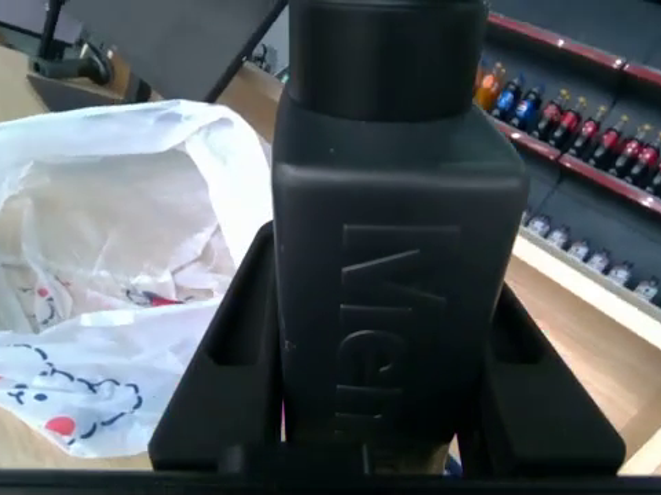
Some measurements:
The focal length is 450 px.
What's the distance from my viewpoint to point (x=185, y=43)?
Approximately 56.7 centimeters.
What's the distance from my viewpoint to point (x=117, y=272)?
Approximately 37.4 centimeters.
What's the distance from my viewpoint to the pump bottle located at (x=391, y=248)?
Approximately 6.1 centimeters.
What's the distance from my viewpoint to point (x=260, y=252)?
Approximately 10.6 centimeters.
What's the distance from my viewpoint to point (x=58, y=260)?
Approximately 34.9 centimeters.
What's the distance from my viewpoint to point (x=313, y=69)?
Approximately 6.4 centimeters.
